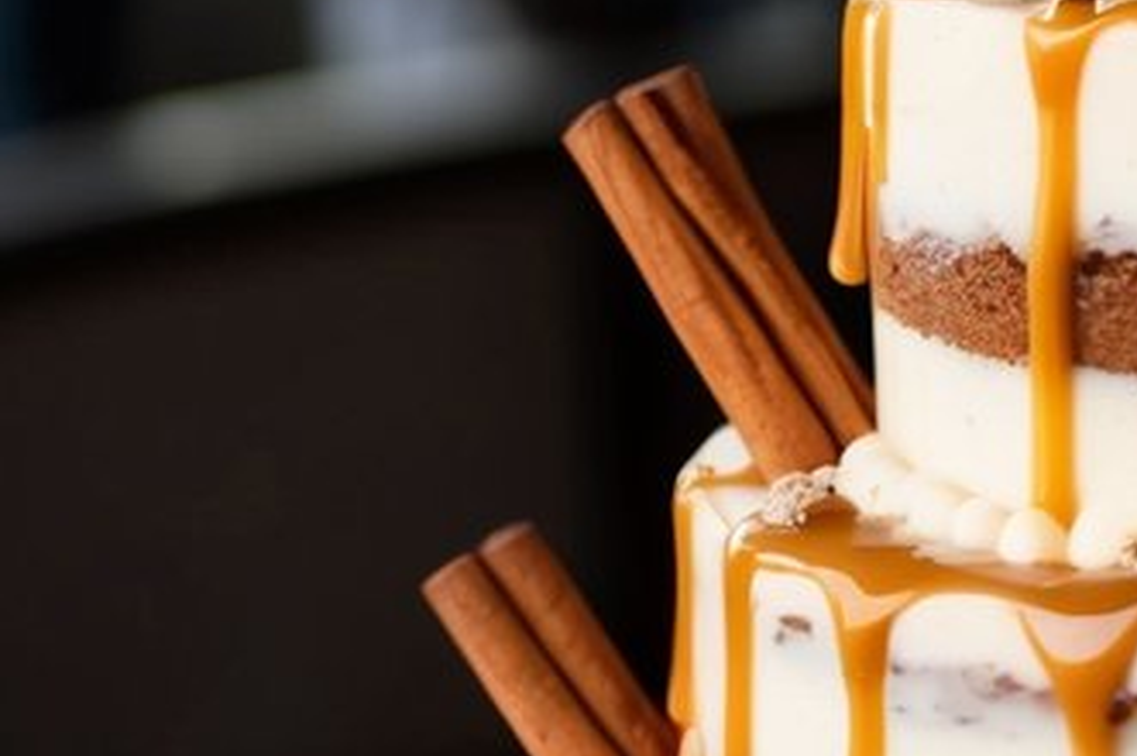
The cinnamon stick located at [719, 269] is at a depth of 95 centimeters.
